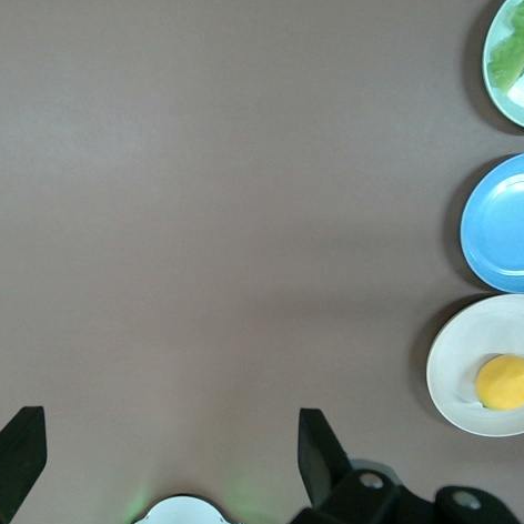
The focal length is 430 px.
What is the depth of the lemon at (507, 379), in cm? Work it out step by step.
Real size: about 8.0 cm
Edges: (507, 354), (507, 410)
Size in pixels = 410 - 354 = 56 px
Depth = focal length * real size / size in pixels = 430 * 8.0 / 56 = 61.4 cm
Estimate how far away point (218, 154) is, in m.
0.605
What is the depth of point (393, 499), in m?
0.100
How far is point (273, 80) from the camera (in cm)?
58.1
